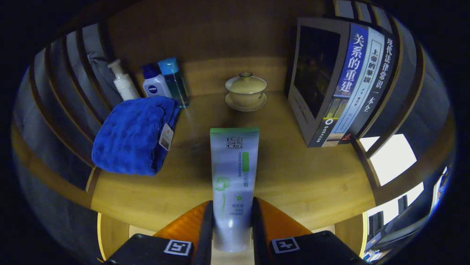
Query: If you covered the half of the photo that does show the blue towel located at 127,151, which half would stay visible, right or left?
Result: right
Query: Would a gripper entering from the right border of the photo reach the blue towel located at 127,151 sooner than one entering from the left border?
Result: no
